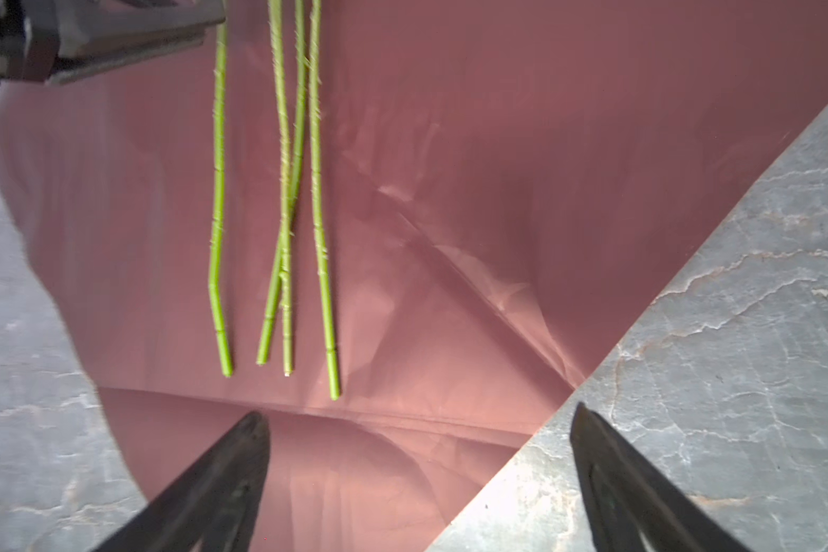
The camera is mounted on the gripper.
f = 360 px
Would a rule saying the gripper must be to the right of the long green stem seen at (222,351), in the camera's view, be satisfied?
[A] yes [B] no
A
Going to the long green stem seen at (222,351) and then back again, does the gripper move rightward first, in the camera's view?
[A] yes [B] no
B
